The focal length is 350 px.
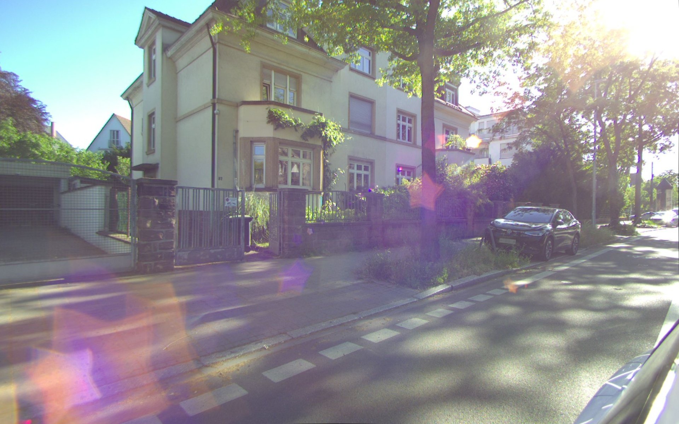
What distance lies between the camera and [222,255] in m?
8.15

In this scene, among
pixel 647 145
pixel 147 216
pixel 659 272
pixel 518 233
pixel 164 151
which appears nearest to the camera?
pixel 147 216

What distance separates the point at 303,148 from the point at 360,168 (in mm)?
5412

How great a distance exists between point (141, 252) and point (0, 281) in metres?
2.03

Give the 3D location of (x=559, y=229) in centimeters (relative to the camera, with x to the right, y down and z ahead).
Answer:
(708, 65, 1108)

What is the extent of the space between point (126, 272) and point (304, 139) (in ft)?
29.1

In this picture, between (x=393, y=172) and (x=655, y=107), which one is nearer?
(x=393, y=172)

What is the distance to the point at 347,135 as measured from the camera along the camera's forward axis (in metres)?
17.8

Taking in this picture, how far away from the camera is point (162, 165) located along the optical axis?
15.8 m

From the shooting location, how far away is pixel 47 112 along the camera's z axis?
40.2 m

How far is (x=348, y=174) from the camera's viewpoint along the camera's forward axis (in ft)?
58.6

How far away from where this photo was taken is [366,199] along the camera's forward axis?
11613 mm

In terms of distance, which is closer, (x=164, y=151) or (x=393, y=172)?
(x=164, y=151)

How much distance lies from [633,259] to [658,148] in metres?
31.4

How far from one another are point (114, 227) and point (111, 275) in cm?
346

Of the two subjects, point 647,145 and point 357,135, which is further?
point 647,145

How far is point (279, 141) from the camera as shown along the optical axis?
13621 millimetres

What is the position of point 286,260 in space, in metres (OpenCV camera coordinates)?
(-1.18, 1.25, 8.58)

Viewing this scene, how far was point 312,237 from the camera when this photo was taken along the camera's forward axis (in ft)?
32.1

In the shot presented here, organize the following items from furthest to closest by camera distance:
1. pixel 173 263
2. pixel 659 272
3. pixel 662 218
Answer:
1. pixel 662 218
2. pixel 659 272
3. pixel 173 263

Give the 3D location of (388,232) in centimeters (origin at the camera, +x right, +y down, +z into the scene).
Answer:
(184, 82, 1204)

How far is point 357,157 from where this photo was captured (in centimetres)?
1826

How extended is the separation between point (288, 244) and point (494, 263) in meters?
5.24
